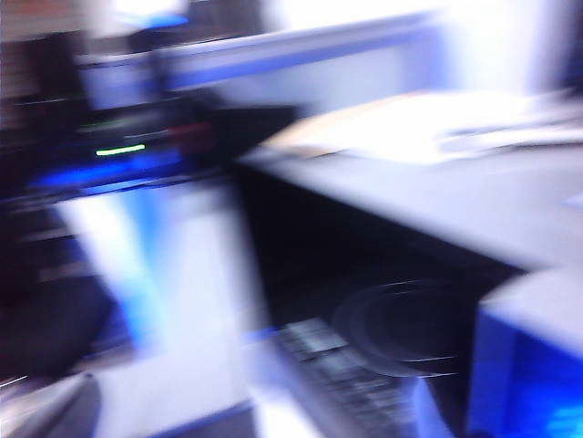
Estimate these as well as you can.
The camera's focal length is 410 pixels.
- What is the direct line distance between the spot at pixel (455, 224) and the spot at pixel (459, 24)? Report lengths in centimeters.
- 70.8 cm
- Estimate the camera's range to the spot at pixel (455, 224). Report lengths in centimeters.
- 19.9 cm
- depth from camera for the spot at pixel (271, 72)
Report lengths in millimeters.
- 628 mm
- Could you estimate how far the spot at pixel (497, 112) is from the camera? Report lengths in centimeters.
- 38.4 cm
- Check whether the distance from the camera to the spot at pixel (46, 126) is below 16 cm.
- no
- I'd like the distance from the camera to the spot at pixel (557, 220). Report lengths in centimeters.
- 18.7 cm
